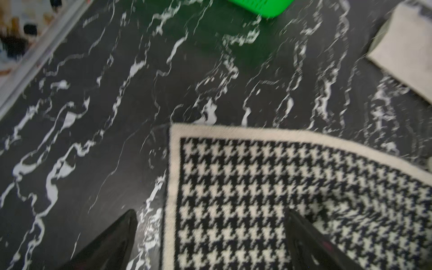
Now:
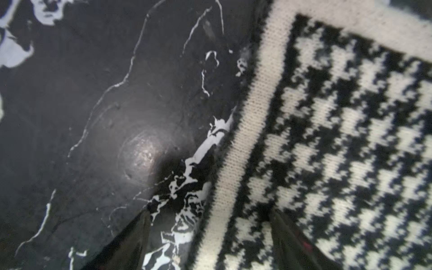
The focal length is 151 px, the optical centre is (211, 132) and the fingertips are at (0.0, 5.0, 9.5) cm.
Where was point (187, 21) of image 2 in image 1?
[140, 141]
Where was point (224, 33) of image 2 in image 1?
[155, 143]
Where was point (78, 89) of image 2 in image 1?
[94, 178]
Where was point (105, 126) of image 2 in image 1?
[107, 192]
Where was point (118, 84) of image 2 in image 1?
[112, 172]
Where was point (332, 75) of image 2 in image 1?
[200, 154]
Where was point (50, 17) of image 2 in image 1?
[84, 152]
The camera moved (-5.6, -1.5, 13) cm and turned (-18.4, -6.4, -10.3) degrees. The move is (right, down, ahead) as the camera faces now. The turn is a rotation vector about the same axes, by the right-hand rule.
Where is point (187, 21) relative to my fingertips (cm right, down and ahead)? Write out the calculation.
In image 1: (140, 141)
Lens distortion: small, but non-square pixels can throw off triangulation
Estimated depth ~ 7.7 cm
Right of the camera ~ -1.3 cm
Down from the camera ~ -5.3 cm
From the fingertips = (right, down, depth) - fingertips = (-1.3, -5.3, 7.7) - (0.0, 5.0, 9.5) = (-1.3, -10.3, -1.8) cm
If I closed now, would that point be between the fingertips? no
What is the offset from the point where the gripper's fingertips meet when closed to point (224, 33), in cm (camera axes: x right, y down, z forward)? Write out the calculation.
In image 1: (155, 143)
Lens distortion: small, but non-square pixels can throw off triangulation
Estimated depth ~ 7.8 cm
Right of the camera ~ 0.6 cm
Down from the camera ~ -4.8 cm
From the fingertips = (right, down, depth) - fingertips = (0.6, -4.8, 7.8) - (0.0, 5.0, 9.5) = (0.6, -9.8, -1.7) cm
If I closed now, would that point be between the fingertips? no
